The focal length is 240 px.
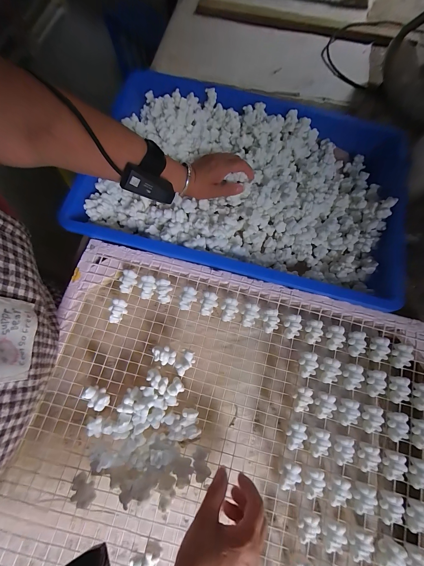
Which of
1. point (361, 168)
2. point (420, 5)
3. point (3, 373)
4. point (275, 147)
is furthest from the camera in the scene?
point (420, 5)

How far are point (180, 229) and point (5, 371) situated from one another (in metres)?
0.293

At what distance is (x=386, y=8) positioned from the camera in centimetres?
53.7

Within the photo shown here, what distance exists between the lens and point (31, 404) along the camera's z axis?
20.5cm

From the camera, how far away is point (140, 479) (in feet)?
0.938

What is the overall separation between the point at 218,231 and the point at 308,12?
21.95 inches

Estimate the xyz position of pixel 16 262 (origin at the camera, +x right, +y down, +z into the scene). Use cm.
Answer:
(-16.7, -1.8, 20.1)

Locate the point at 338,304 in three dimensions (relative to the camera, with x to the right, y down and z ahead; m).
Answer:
(0.194, 0.033, 0.361)

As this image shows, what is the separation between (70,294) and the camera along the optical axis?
14.32 inches

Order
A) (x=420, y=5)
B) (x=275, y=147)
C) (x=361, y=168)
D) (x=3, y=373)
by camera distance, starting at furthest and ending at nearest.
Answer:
(x=420, y=5)
(x=361, y=168)
(x=275, y=147)
(x=3, y=373)

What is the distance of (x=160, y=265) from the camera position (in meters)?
0.379

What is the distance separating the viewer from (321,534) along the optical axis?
0.951ft

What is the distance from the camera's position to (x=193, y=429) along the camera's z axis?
309 mm

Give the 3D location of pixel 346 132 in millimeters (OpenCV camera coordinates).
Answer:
(257, -287, 449)

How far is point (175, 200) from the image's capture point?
0.412 metres

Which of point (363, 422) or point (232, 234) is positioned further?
point (232, 234)

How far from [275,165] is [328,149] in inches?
4.77

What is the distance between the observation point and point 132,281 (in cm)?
36.1

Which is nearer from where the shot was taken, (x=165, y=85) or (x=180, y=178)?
(x=180, y=178)

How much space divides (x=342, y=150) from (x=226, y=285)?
0.379m

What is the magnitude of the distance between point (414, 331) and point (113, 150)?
494 mm

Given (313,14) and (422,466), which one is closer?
(422,466)

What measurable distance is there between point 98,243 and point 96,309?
0.357 feet
